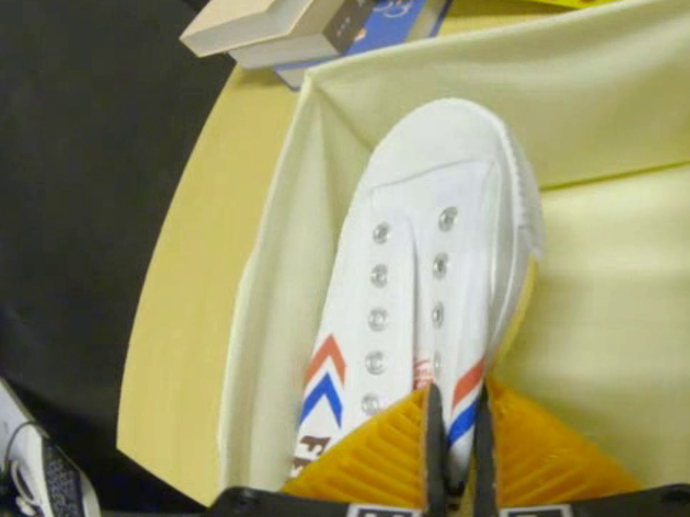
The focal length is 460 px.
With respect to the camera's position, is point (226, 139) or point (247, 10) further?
point (226, 139)

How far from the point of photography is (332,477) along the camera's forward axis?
0.329 ft

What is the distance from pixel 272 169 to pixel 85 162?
53.5 cm

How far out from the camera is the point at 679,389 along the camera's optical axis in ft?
0.59

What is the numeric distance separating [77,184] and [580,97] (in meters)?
0.86

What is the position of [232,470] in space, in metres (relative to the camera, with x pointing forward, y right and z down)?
(0.148, -0.047, 0.090)

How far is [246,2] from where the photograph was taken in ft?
1.32

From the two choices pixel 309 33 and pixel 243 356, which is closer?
pixel 243 356

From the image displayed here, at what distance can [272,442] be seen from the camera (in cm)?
16.9

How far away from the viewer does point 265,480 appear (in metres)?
0.16

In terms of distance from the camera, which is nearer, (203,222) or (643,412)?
(643,412)

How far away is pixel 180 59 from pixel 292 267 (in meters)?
0.85

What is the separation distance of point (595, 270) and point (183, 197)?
459 mm

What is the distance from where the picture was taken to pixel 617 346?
208 mm

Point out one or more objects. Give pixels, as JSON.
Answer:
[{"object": "white canvas shoe", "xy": [420, 260]}]

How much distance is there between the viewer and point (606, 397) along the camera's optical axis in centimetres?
20.2

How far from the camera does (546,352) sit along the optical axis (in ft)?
0.75

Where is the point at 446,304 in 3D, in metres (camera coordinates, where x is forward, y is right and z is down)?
(0.141, 0.031, 0.017)
